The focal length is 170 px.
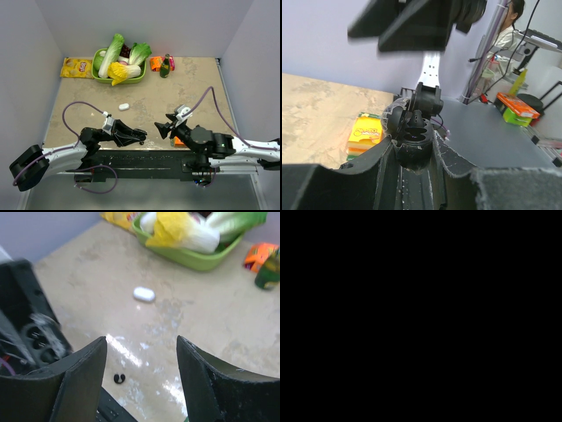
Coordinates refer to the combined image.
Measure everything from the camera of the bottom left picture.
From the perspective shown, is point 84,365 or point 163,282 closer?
point 84,365

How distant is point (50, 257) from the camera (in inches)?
26.46

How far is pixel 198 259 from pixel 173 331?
228 mm

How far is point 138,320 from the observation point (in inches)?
19.29

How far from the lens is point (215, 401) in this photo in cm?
6.8

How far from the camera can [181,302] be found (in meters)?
0.514

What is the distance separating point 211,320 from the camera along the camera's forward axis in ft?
1.553

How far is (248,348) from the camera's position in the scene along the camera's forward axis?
1.388 ft

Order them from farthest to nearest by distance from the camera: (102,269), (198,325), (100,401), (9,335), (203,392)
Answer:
(102,269)
(198,325)
(100,401)
(9,335)
(203,392)

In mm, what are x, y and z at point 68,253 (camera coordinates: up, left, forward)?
(246, 279, 679)

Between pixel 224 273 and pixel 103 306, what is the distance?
405mm

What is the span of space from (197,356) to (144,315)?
0.405 m

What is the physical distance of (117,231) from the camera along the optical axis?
2.404ft

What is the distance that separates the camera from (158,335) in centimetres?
46.1

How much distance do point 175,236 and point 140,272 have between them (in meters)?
0.167

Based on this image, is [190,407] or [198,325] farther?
[198,325]

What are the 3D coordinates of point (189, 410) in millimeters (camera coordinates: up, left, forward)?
(-58, -31, 106)
